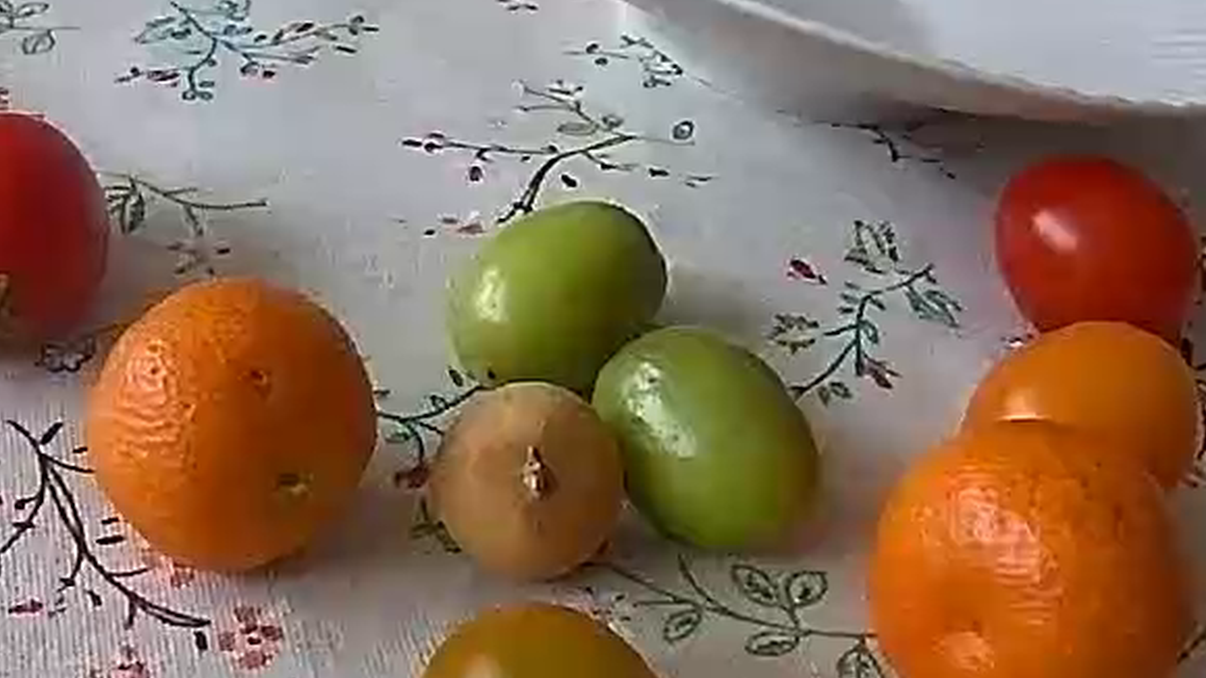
To keep a tool well away from the brown fruit at (527,487), on which side of the green fruit at (722,460) should it wait, left or right in the image? Return JSON. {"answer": "right"}
Should I advise someone starting from the green fruit at (722,460) to search to the left in the image for the brown fruit at (527,487)? Return JSON. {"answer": "yes"}
